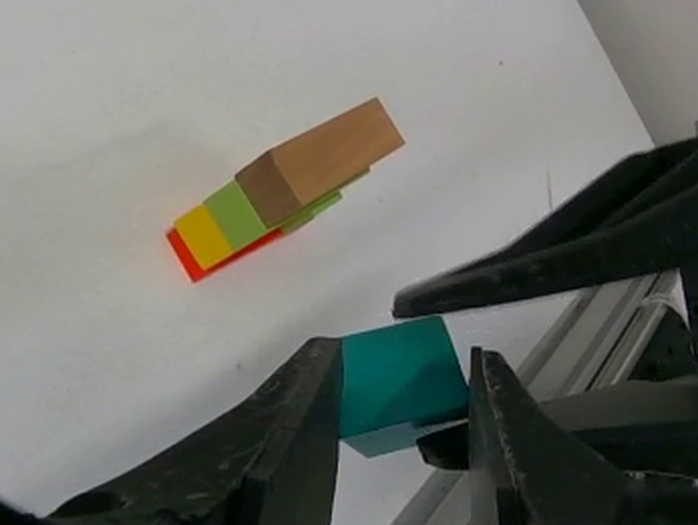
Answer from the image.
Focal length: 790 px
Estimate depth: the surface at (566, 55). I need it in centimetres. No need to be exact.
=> 69 centimetres
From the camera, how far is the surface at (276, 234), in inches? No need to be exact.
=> 16 inches
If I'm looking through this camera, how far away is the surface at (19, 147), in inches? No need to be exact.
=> 13 inches
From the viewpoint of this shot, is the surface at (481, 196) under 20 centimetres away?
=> no
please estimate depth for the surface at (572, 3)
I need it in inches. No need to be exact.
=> 29 inches
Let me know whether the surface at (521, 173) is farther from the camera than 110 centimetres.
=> no
